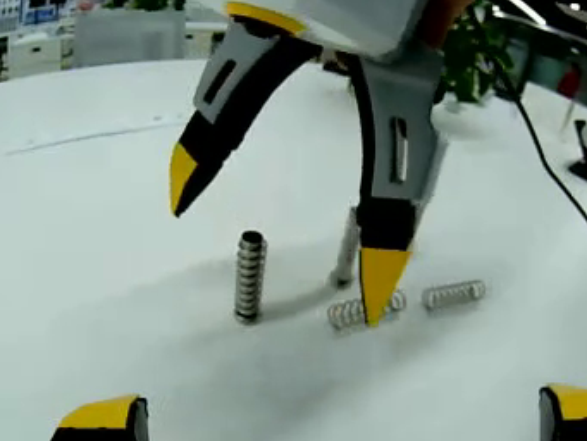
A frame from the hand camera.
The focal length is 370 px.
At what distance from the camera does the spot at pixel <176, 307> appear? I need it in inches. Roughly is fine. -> Estimated at 9 inches.
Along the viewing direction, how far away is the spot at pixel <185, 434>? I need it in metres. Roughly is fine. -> 0.15 metres from the camera.
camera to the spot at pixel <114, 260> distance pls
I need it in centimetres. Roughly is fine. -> That's 24 centimetres.
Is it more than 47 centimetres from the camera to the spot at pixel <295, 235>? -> nope
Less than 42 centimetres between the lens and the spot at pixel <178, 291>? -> yep
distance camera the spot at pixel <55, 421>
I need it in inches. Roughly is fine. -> Depth: 5 inches.
